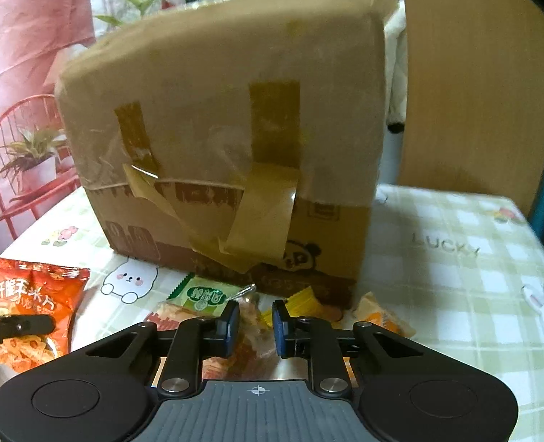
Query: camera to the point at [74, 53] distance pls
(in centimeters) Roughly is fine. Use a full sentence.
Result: The point at [74, 53] lies at roughly 61 centimeters from the camera.
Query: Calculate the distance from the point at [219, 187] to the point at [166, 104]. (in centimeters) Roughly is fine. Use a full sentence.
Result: From the point at [219, 187] to the point at [166, 104] it is 7 centimeters.
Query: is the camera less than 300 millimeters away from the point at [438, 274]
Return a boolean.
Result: True
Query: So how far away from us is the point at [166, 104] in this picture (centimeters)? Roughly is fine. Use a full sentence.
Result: From where the picture was taken, the point at [166, 104] is about 15 centimeters away.
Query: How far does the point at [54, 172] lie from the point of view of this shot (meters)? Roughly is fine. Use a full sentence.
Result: The point at [54, 172] is at a depth of 0.73 meters.
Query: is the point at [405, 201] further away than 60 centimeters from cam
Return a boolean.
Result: False
